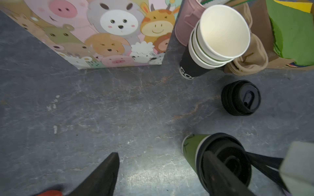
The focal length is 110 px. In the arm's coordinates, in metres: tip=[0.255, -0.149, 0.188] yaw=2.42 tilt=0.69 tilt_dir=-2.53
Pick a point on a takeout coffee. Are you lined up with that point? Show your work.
Takeout coffee: at (191, 149)
Spot straight below the gripper: (143, 134)
Gap right in the image ≈ 0.083 m
Gap up in the image ≈ -0.017 m
Image right, in the arm's axes = (cos(yaw), sin(yaw)) = (cos(2.42), sin(2.42)) = (-0.751, 0.661)
Image up, in the arm's axes = (-sin(yaw), cos(yaw)) = (-0.661, -0.751)
Move = gap right × image right + gap up × image up = 0.083 × (-0.751, 0.661) + (-0.017) × (-0.661, -0.751) = (-0.051, 0.068) m
Target = tip + move = (0.255, -0.149) + (-0.051, 0.068) = (0.204, -0.081) m
Length of the move = √((-0.051)² + 0.068²) = 0.085 m
Lined up (within 0.02 m)? 0.085 ≥ 0.02, so no
